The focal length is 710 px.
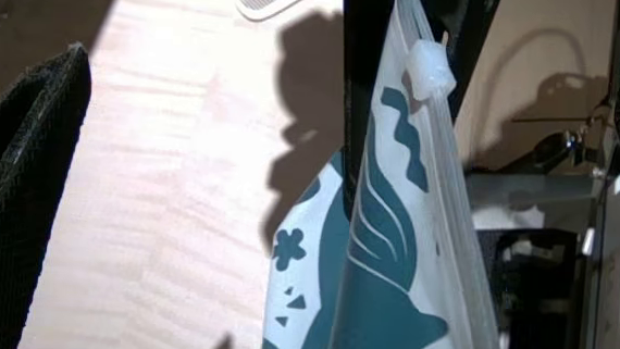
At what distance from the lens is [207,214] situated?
40.3cm

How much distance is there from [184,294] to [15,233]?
0.303m

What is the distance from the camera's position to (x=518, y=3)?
53.00 inches

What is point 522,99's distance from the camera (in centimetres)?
128.6

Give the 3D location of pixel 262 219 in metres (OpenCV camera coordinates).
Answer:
(-0.026, 0.024, 0.403)

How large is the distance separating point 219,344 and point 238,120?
0.128 m

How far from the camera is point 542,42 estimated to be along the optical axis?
4.340 ft

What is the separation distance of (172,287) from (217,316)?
29 mm

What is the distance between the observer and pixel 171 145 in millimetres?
416

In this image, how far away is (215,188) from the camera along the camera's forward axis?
0.408 m

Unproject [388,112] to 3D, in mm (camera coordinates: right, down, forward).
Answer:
(17, -13, 149)

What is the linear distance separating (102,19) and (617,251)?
40.0cm

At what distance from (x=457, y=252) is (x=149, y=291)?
0.950 ft

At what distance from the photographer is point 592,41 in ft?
4.340

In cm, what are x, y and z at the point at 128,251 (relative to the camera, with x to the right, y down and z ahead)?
(-10.0, 4.2, 39.6)

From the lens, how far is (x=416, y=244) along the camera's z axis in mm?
132

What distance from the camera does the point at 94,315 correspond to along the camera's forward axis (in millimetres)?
384
